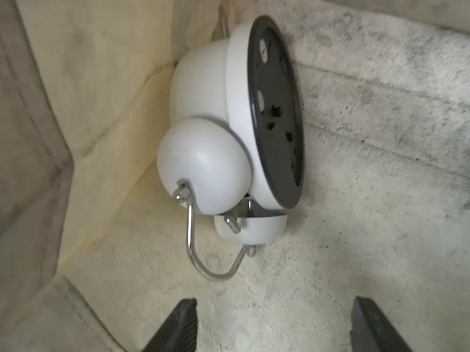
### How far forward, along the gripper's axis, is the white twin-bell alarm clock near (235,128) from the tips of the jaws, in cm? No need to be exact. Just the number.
8

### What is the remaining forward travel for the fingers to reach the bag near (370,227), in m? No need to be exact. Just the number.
0.12

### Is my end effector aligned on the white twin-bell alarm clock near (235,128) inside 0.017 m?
No

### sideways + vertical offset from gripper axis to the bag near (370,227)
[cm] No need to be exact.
right by 7, down by 7

